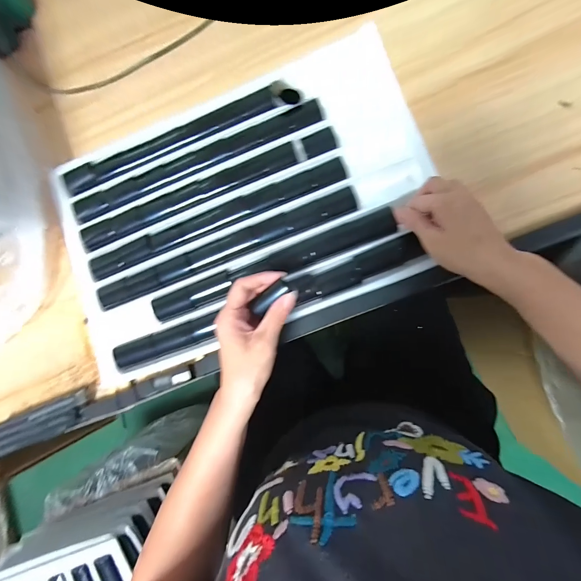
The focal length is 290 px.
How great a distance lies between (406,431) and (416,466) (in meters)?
0.085

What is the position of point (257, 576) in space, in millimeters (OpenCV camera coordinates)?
(-21, 185, 188)

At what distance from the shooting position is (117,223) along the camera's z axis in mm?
412

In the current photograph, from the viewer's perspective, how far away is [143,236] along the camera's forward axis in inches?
15.92

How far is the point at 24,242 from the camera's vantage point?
40.1 cm

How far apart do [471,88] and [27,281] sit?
68.4 centimetres

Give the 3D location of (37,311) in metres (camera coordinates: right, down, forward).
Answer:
(-0.369, 0.031, 0.422)

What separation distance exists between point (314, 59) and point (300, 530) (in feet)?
1.754

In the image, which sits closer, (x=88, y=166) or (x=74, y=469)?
(x=88, y=166)

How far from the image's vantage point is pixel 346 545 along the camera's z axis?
0.188 meters

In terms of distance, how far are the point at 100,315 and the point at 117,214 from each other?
0.472ft

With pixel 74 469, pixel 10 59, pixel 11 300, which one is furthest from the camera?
pixel 74 469

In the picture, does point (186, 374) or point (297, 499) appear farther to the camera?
point (186, 374)

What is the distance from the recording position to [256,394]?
0.967 ft

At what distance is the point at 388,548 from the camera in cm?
17.9

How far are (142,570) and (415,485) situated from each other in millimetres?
290

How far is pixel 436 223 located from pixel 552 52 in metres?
0.308

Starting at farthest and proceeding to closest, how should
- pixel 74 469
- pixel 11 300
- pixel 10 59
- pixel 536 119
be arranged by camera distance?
pixel 74 469 > pixel 10 59 > pixel 11 300 > pixel 536 119

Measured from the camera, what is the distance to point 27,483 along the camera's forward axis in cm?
96.4

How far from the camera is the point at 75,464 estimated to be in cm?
101.9

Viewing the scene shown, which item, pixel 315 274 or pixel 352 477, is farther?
pixel 315 274

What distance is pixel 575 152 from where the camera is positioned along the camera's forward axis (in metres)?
0.368

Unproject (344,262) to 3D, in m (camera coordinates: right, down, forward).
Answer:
(0.069, -0.036, 0.374)
